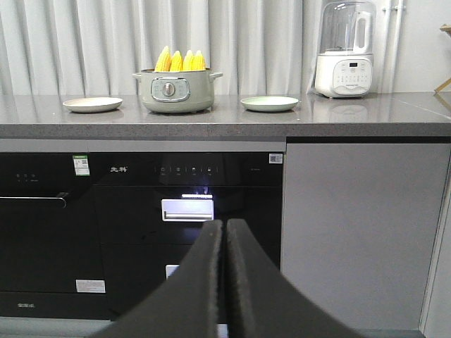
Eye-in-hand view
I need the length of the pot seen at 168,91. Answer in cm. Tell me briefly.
At full length, the pot seen at 168,91 measures close to 23.4 centimetres.
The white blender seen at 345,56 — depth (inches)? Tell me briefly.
In this image, the depth of the white blender seen at 345,56 is roughly 53.7 inches.
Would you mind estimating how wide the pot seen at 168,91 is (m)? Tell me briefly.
The pot seen at 168,91 is approximately 0.123 metres in width.
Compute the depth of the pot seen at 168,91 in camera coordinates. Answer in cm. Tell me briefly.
The depth of the pot seen at 168,91 is 107.3 centimetres.
